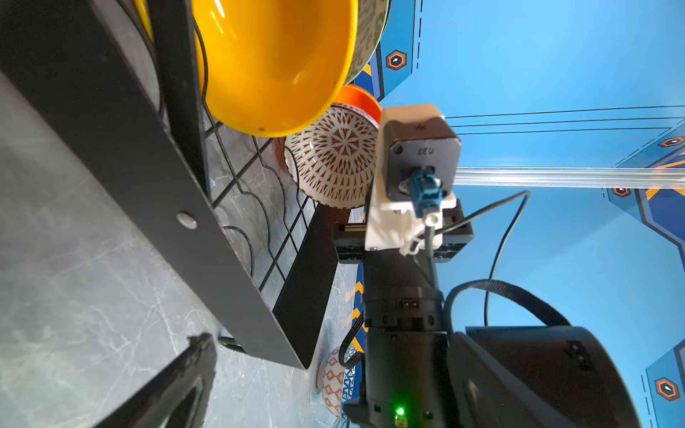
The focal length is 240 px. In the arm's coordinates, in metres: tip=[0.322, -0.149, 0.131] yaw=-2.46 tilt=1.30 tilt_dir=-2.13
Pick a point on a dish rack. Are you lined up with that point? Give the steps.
Dish rack: at (146, 159)
Going straight down, the gripper lands at: (113, 304)
Offset right in the image ≈ -0.019 m (measured in the arm's xy plane; from this camera angle, the point appears right of the landing spot)
Offset up in the image ≈ 0.068 m
Image right, in the arm's axes = (cos(yaw), sin(yaw)) = (cos(-2.46), sin(-2.46)) = (-0.777, -0.630)
Image up, in the arm's axes = (-sin(yaw), cos(yaw)) = (0.630, -0.777)
Move = offset right · image right + offset up · image up = -0.019 · (-0.777, -0.630) + 0.068 · (0.630, -0.777) = (0.058, -0.041) m
New position = tip + move = (0.322, -0.149) + (0.058, -0.041) = (0.380, -0.190) m
Length of the move = √(0.058² + (-0.041)²) = 0.071 m
Lined up (within 0.02 m)? 0.071 ≥ 0.02, so no
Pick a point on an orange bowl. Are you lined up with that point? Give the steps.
Orange bowl: at (353, 95)
Going straight down, the gripper lands at: (113, 304)
Offset right in the image ≈ 0.197 m
Offset up in the image ≈ 0.144 m
Image right, in the arm's axes = (cos(yaw), sin(yaw)) = (cos(-2.46), sin(-2.46)) = (-0.777, -0.630)
Image up, in the arm's axes = (-sin(yaw), cos(yaw)) = (0.630, -0.777)
Move = offset right · image right + offset up · image up = 0.197 · (-0.777, -0.630) + 0.144 · (0.630, -0.777) = (-0.062, -0.236) m
New position = tip + move = (0.322, -0.149) + (-0.062, -0.236) = (0.260, -0.385) m
Length of the move = √((-0.062)² + (-0.236)²) = 0.244 m
Lined up (within 0.02 m)? 0.244 ≥ 0.02, so no
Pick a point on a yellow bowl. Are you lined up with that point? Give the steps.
Yellow bowl: at (279, 46)
Going straight down, the gripper lands at: (113, 304)
Offset right in the image ≈ 0.058 m
Offset up in the image ≈ 0.133 m
Image right, in the arm's axes = (cos(yaw), sin(yaw)) = (cos(-2.46), sin(-2.46)) = (-0.777, -0.630)
Image up, in the arm's axes = (-sin(yaw), cos(yaw)) = (0.630, -0.777)
Move = offset right · image right + offset up · image up = 0.058 · (-0.777, -0.630) + 0.133 · (0.630, -0.777) = (0.039, -0.140) m
New position = tip + move = (0.322, -0.149) + (0.039, -0.140) = (0.361, -0.289) m
Length of the move = √(0.039² + (-0.140)²) = 0.145 m
Lined up (within 0.02 m)? 0.145 ≥ 0.02, so no
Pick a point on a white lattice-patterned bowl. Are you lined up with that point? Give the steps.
White lattice-patterned bowl: at (334, 147)
Going straight down, the gripper lands at: (113, 304)
Offset right in the image ≈ 0.198 m
Offset up in the image ≈ 0.092 m
Image right, in the arm's axes = (cos(yaw), sin(yaw)) = (cos(-2.46), sin(-2.46)) = (-0.777, -0.630)
Image up, in the arm's axes = (-sin(yaw), cos(yaw)) = (0.630, -0.777)
Move = offset right · image right + offset up · image up = 0.198 · (-0.777, -0.630) + 0.092 · (0.630, -0.777) = (-0.096, -0.196) m
New position = tip + move = (0.322, -0.149) + (-0.096, -0.196) = (0.226, -0.345) m
Length of the move = √((-0.096)² + (-0.196)²) = 0.218 m
Lined up (within 0.02 m)? 0.218 ≥ 0.02, so no
